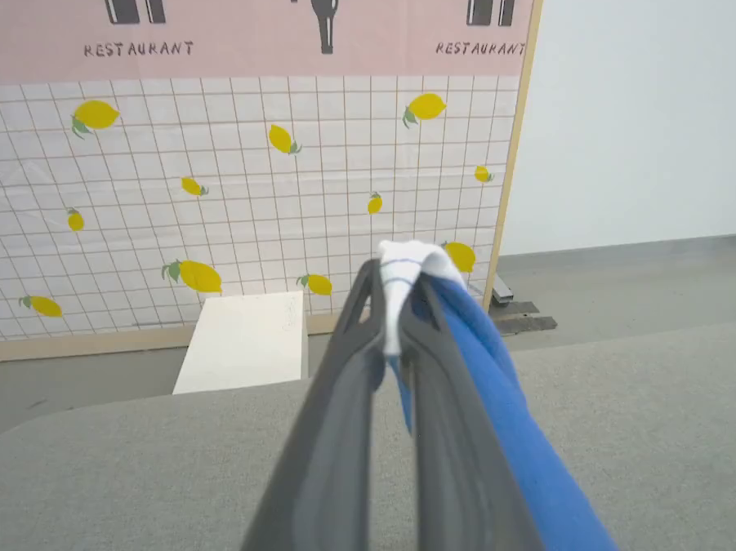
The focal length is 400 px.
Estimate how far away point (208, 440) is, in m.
0.371
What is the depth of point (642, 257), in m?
1.331
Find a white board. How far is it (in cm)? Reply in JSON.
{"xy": [669, 102], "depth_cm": 103.8}
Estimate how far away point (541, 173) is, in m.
1.084
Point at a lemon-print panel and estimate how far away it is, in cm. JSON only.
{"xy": [180, 192], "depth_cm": 76.5}
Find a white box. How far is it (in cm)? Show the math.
Pixel: (245, 344)
Endpoints: (188, 346), (307, 337)
Size in pixels = √((307 − 188)² + (346 − 337)²) = 119 px
True size ≈ 23.2 cm
Distance from the camera = focal length × true size / size in pixels = 400 × 23.2 / 119 = 78.0 cm
